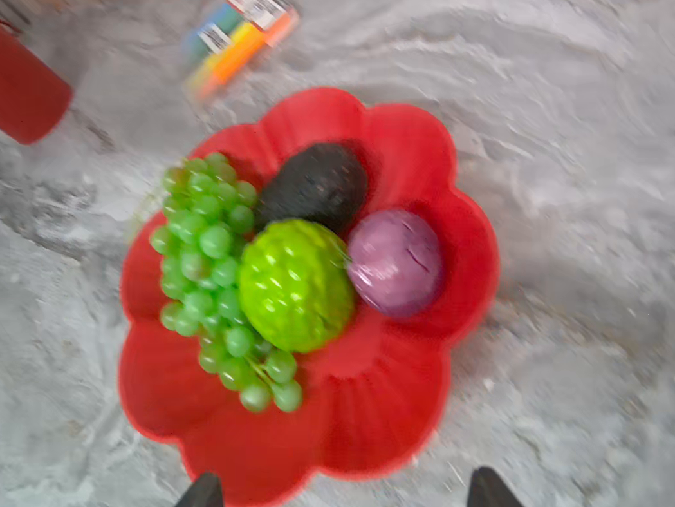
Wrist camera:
How wide is the bumpy lime-green fruit @ (295, 280) from the gripper's point of view? (in inches)
2.5 inches

would the purple fruit @ (393, 243) be more than 5 inches across
Nope

